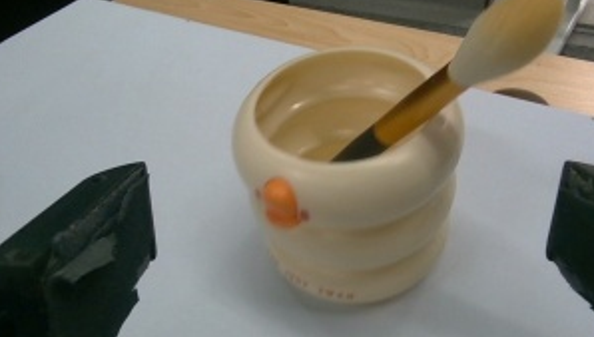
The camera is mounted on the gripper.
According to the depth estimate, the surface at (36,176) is 0.340m from the camera.
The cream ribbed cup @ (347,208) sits 0.162m from the camera.
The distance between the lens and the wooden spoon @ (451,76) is 0.138m.
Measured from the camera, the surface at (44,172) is 0.343m away.
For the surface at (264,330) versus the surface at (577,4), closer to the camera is the surface at (264,330).
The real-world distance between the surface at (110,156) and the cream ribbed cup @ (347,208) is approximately 0.246m.
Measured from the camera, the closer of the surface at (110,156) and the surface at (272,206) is the surface at (272,206).
